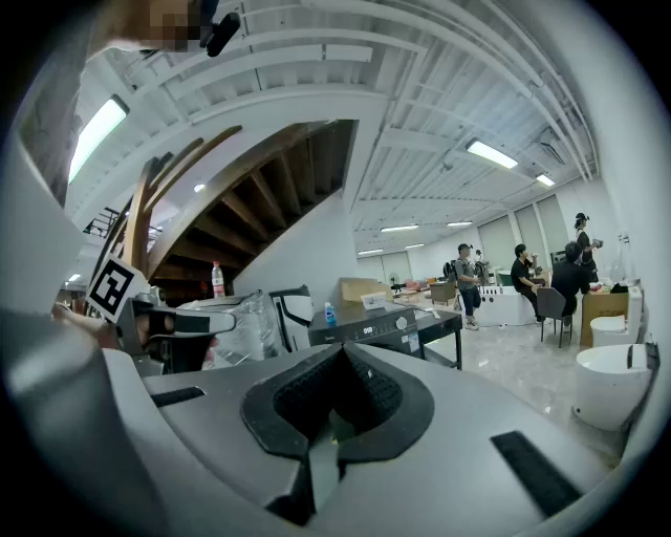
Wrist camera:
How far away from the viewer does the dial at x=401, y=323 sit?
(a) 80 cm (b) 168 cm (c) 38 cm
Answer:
a
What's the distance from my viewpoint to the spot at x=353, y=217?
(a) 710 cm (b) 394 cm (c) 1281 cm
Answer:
b
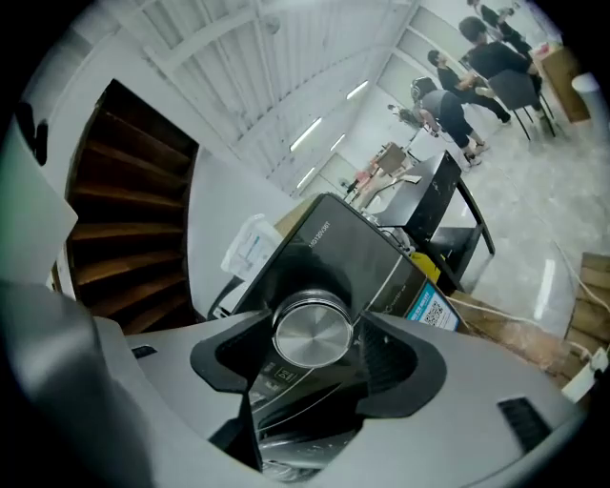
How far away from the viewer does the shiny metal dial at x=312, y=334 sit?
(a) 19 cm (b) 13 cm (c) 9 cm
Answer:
c
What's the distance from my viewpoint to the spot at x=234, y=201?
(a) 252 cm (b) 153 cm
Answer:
b
